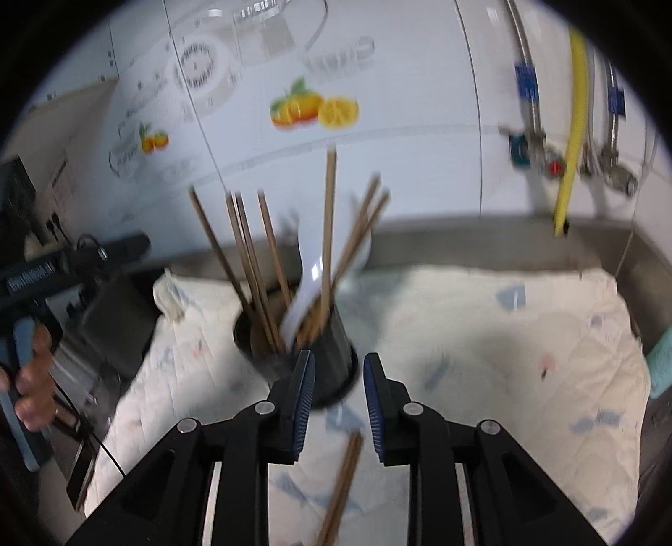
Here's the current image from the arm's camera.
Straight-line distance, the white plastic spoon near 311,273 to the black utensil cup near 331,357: 8.1 cm.
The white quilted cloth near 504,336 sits 26.6 cm from the camera.
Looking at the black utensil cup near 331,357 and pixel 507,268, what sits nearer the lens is the black utensil cup near 331,357.
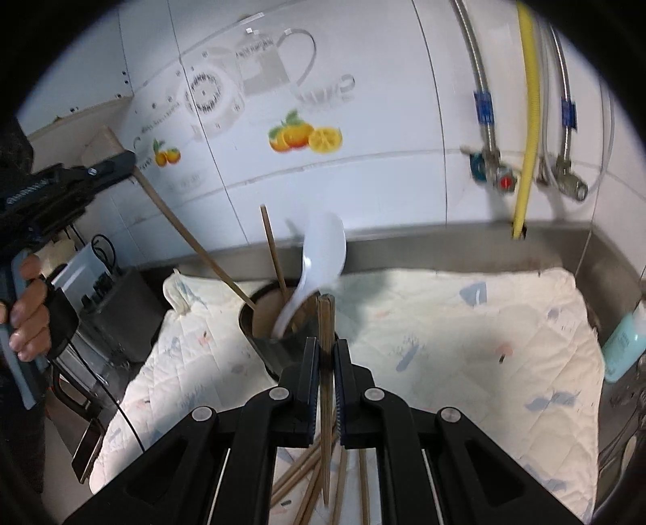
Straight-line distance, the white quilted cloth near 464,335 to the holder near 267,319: 27.3 cm.
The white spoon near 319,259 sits 26.9 cm from the camera.
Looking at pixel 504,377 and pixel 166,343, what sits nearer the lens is pixel 504,377.
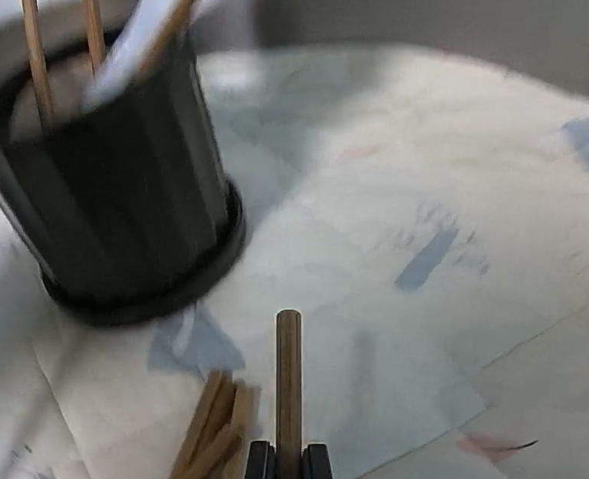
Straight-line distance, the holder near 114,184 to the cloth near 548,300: 19.0 cm.
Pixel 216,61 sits 29.0 cm from the camera.
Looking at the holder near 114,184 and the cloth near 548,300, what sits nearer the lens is the holder.
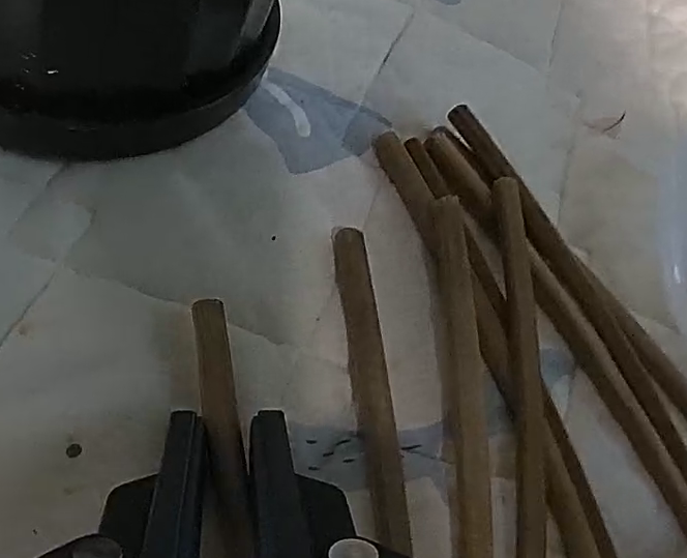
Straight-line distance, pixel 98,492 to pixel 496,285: 11.5 cm.
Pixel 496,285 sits 17.4 cm from the camera.
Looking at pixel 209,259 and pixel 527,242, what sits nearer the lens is pixel 209,259.
